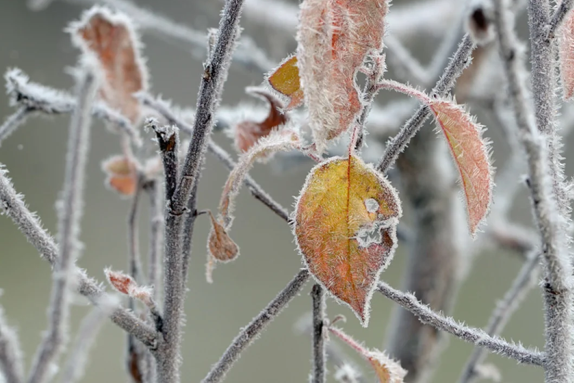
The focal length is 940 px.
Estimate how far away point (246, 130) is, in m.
0.339
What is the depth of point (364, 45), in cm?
25.8
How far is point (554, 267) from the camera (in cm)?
24.8
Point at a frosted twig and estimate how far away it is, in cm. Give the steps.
Position in the image: (462, 329)
Edges: (377, 288), (542, 364)
Size in pixels = sqrt((542 - 377)^2 + (364 - 288)^2) = 182 px
True size: about 5.3 cm
Depth = focal length * true size / size in pixels = 940 * 5.3 / 182 = 27.4 cm
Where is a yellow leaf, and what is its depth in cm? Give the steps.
Position in the image: (347, 229)
Edges: (342, 157), (364, 325)
Size in pixels = sqrt((364 - 342)^2 + (325 - 157)^2) = 169 px
True size: about 4.7 cm
Depth = focal length * true size / size in pixels = 940 * 4.7 / 169 = 26.1 cm
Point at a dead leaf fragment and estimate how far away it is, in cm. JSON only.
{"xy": [337, 44], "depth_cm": 25.3}
